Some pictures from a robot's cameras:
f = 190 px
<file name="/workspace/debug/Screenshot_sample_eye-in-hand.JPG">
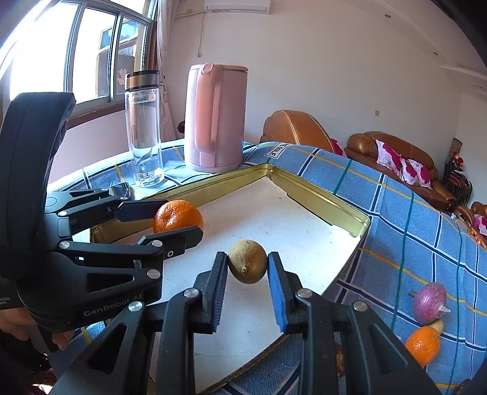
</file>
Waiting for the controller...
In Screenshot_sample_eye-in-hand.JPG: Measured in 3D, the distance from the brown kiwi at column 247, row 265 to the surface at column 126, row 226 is 16.6 centimeters.
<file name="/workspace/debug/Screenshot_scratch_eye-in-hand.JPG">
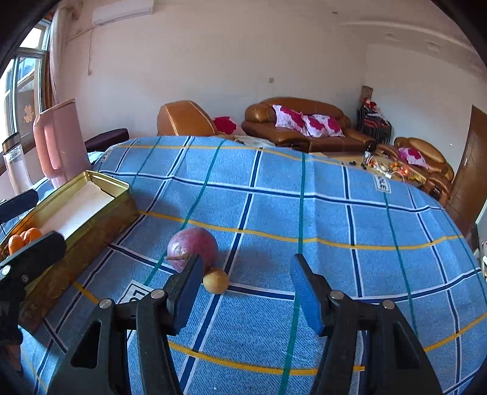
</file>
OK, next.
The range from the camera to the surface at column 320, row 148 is 207.4 centimeters.
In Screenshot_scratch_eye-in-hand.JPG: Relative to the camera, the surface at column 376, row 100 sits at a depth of 277.2 centimeters.
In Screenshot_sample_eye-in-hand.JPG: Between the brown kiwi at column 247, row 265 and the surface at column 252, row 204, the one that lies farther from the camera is the surface at column 252, row 204.
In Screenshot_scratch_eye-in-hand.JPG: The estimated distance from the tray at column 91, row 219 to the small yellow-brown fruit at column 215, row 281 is 17.1 centimeters.
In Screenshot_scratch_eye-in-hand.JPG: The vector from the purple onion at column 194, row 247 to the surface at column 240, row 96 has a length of 265.4 centimeters.
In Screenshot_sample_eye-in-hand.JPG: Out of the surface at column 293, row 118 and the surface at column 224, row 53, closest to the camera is the surface at column 293, row 118.
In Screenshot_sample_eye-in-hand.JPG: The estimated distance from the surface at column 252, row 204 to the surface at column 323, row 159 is 19.6 centimeters.
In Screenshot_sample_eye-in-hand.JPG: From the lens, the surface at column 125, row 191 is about 27.9 centimeters away.
